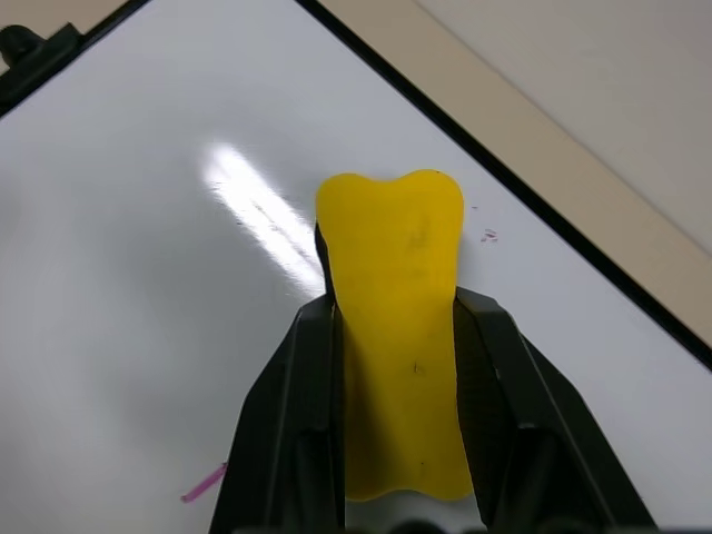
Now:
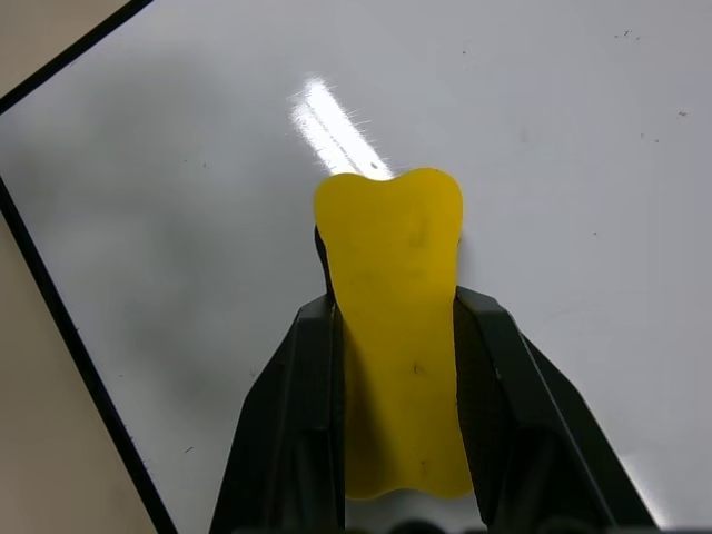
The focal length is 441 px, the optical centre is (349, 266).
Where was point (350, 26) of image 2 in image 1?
[146, 199]
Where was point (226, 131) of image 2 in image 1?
[23, 327]
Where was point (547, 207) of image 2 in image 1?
hidden
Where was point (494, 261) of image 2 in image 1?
hidden
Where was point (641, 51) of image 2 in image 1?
hidden
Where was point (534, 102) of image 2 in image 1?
hidden
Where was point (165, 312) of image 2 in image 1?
out of view
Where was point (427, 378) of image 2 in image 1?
moved
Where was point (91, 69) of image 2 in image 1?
out of view
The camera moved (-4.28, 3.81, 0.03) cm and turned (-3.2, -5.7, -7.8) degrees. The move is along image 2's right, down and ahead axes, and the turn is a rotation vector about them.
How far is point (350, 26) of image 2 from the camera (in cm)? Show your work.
Match in image 1: (146, 199)
Lens distortion: small
With the camera's turn undone = (146, 199) rotated by (3.2, 5.7, 7.8) degrees = (207, 153)
Shift in x = 207 - 350 = -143 px
Pixels from centre = 207 - 349 = -142 px
Depth = (focal length · move right - pixels from centre · move ahead) / shift = (441 · (-4.28) - (-142) · 0.03) / (-143) = (-1887.48 - (-4.26)) / (-143) = -1883.22 / (-143) = 13.2 cm
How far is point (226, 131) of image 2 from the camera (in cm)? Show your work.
Match in image 1: (23, 327)
Lens distortion: small
With the camera's turn undone = (23, 327) rotated by (3.2, 5.7, 7.8) degrees = (84, 260)
Shift in x = 84 - 226 = -142 px
Pixels from centre = 84 - 349 = -265 px
Depth = (focal length · move right - pixels from centre · move ahead) / shift = (441 · (-4.28) - (-265) · 0.03) / (-142) = (-1887.48 - (-7.95)) / (-142) = -1879.53 / (-142) = 13.2 cm
